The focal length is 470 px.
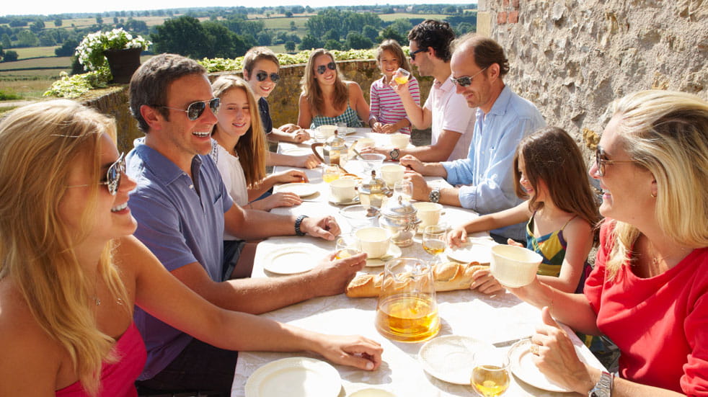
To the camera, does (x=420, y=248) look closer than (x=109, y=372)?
No

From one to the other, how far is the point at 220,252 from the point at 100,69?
531 centimetres

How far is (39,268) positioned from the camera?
130 centimetres

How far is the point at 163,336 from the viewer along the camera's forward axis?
2053 mm

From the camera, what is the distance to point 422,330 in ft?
5.14

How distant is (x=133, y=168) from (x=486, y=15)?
5.38m

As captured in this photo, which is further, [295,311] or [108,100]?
[108,100]

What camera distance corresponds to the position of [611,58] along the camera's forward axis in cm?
363

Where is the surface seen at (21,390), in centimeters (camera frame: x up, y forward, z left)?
(-50, 123, 87)

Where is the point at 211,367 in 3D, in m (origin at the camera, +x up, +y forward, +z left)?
(-0.75, 2.08, 0.63)

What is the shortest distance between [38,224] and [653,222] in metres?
1.84

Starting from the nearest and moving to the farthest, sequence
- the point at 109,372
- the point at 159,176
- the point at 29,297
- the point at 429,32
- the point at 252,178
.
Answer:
the point at 29,297, the point at 109,372, the point at 159,176, the point at 252,178, the point at 429,32

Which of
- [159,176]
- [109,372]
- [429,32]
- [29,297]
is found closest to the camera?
[29,297]

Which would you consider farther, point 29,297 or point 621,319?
point 621,319

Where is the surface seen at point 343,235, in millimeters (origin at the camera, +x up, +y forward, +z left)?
(-190, 2434, 54)

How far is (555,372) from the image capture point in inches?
52.7

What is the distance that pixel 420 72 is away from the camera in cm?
508

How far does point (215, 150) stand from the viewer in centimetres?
345

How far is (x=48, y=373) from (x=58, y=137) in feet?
2.14

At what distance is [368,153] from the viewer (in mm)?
3990

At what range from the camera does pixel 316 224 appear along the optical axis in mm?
2473

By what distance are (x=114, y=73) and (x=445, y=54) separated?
4.70m

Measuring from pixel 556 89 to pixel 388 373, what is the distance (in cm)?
394
